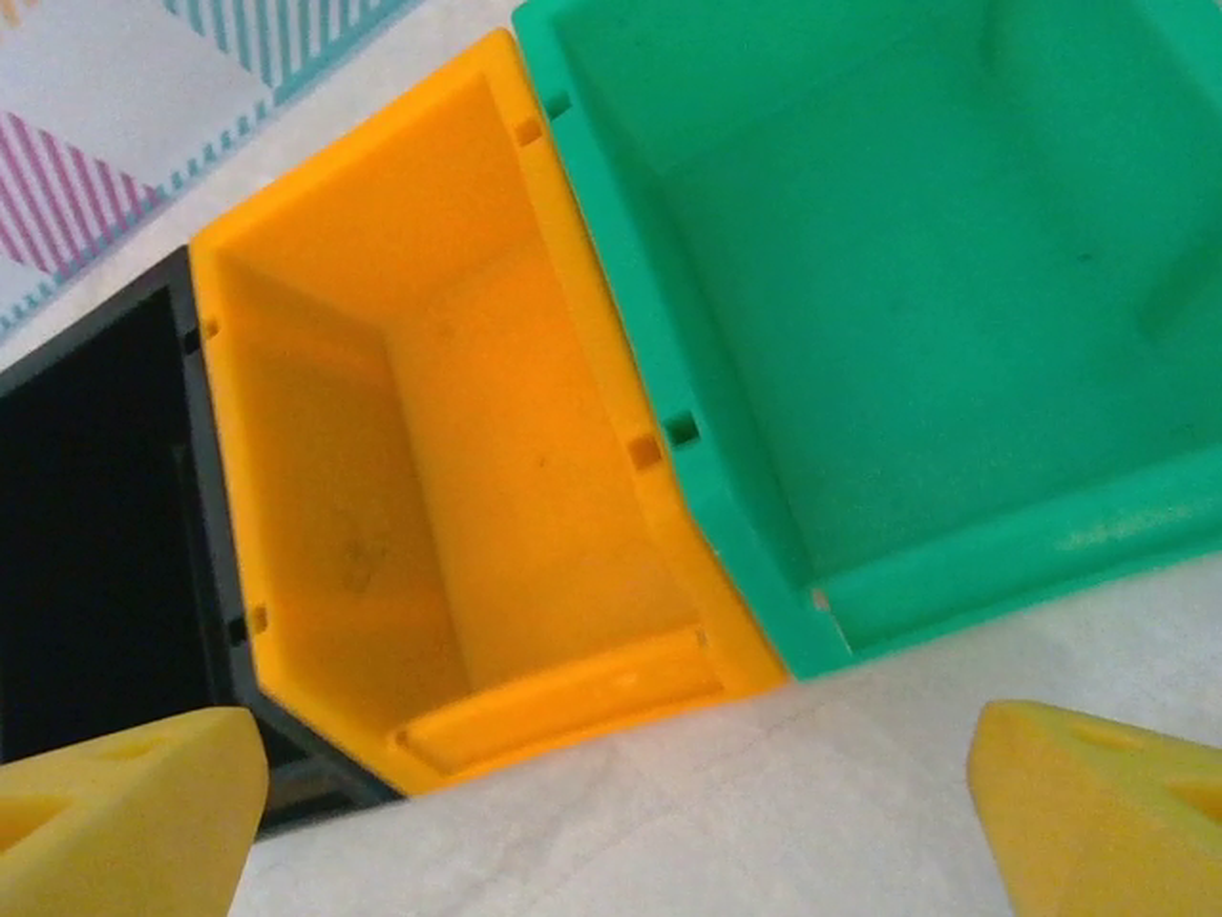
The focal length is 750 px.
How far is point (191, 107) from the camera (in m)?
0.36
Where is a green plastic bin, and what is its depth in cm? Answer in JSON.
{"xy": [909, 237], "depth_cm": 22.0}
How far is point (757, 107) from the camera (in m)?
0.24
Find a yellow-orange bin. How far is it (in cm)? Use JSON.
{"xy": [485, 583], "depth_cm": 25.8}
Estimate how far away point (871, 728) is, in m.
0.20
